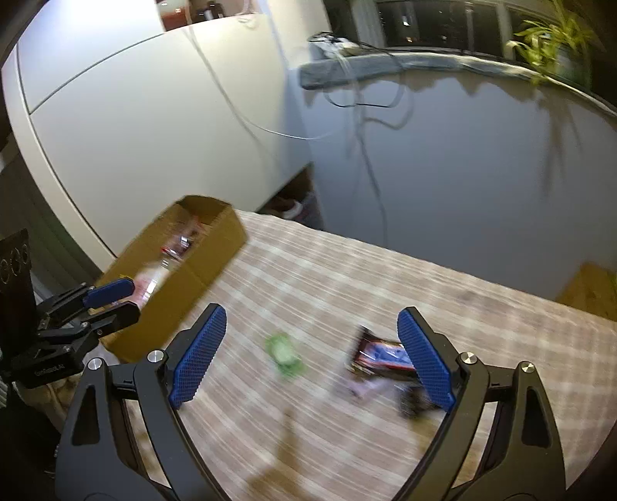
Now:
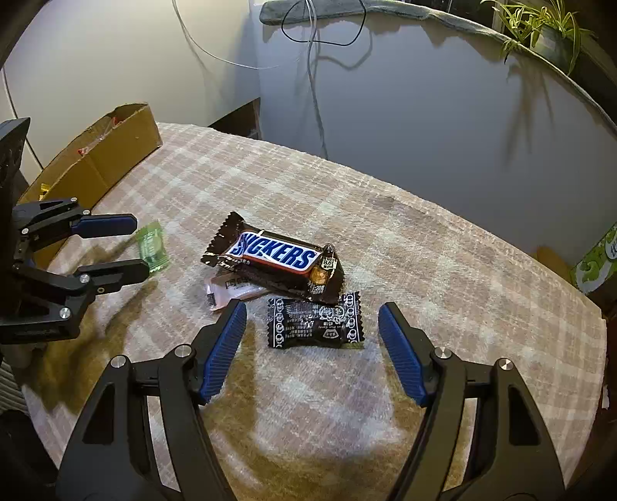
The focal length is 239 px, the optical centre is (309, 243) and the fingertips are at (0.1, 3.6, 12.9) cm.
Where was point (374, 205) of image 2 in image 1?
[459, 299]
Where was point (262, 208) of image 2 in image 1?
[376, 314]
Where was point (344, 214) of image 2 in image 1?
[437, 310]
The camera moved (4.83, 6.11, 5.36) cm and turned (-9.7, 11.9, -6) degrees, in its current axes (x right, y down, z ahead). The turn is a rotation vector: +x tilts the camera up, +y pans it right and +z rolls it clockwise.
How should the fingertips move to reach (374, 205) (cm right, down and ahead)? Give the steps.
In image 1: (459, 299)
Lens distortion: too large to triangulate
Depth by eye ≈ 17.7 cm
Right of the camera ≈ 5.0 cm
Down from the camera ≈ -3.0 cm
Offset = (right, down, depth) - fingertips = (5.0, -3.0, 17.7) - (0.1, 3.6, 12.9) = (4.9, -6.6, 4.8) cm
Between the fingers? no
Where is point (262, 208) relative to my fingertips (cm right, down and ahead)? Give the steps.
In image 1: (376, 314)
Lens distortion: too large to triangulate
Depth by eye ≈ 18.0 cm
Right of the camera = (x - centre x) * depth / focal length = (262 - 309) * 18.0 / 239 = -3.5 cm
Down from the camera = (y - centre y) * depth / focal length = (208 - 243) * 18.0 / 239 = -2.6 cm
Offset = (right, down, depth) - fingertips = (-3.5, -2.6, 18.0) - (0.1, 3.6, 12.9) = (-3.6, -6.2, 5.1) cm
Between the fingers? no
